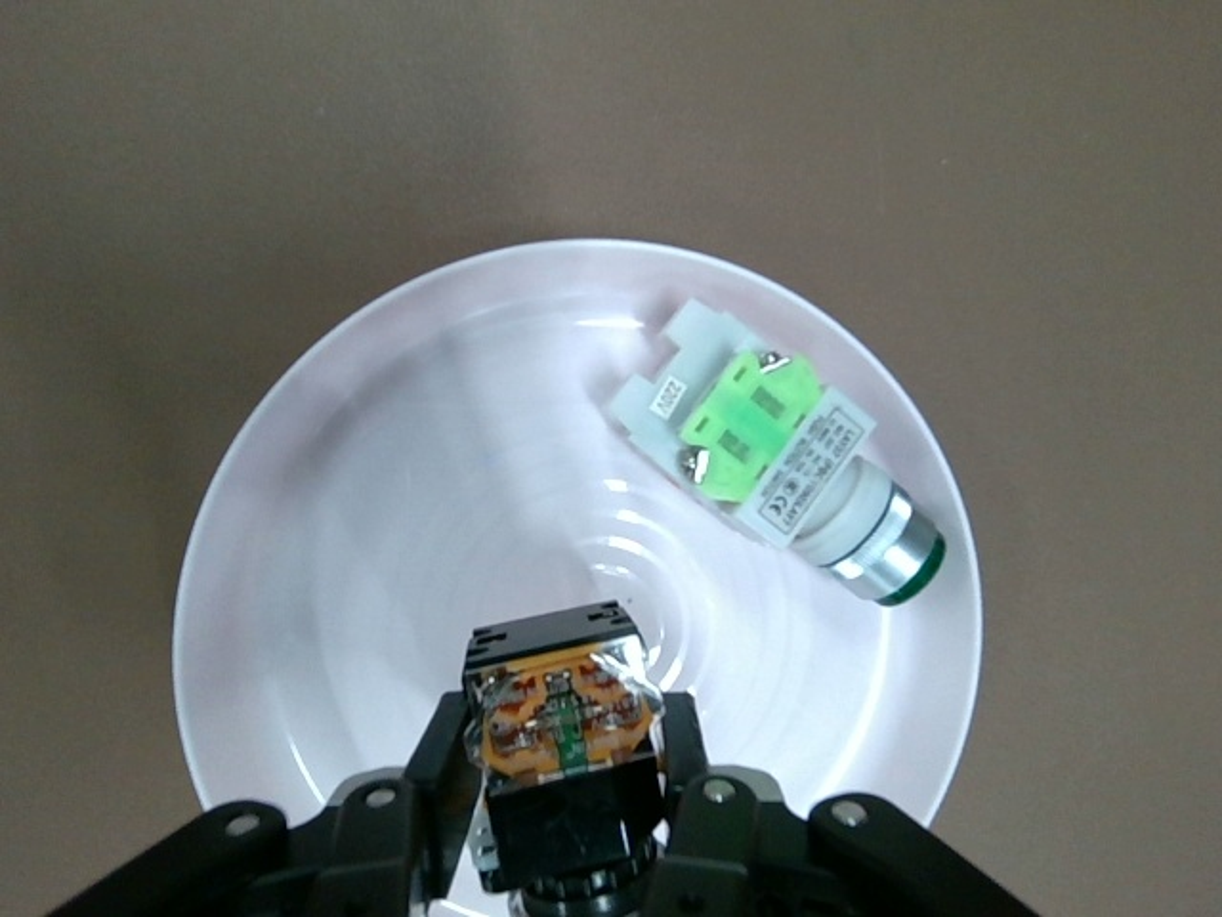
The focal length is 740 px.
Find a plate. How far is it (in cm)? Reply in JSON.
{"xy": [434, 482], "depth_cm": 17.4}
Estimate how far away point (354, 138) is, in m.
0.172
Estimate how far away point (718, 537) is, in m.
0.185
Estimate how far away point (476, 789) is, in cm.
14.8
